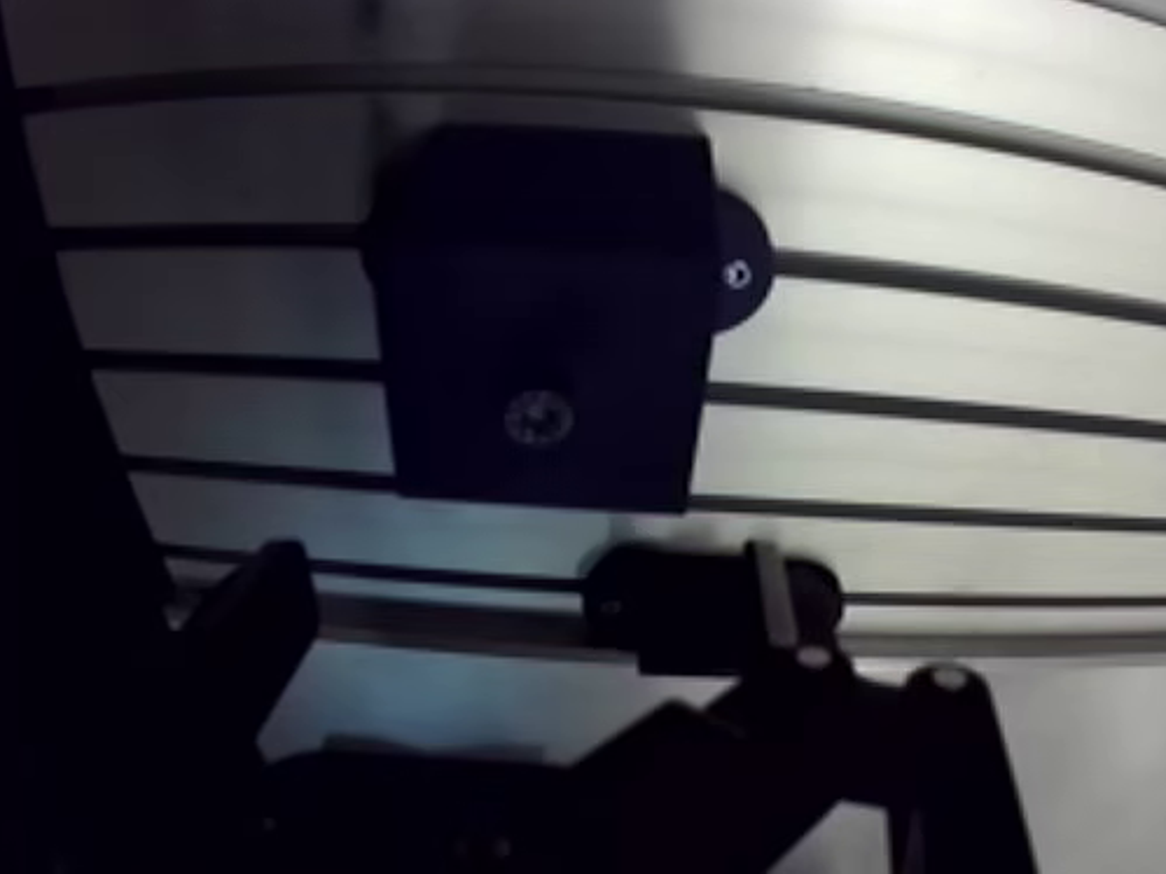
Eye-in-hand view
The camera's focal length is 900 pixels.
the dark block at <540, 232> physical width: 74 mm
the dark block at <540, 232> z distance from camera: 184 mm
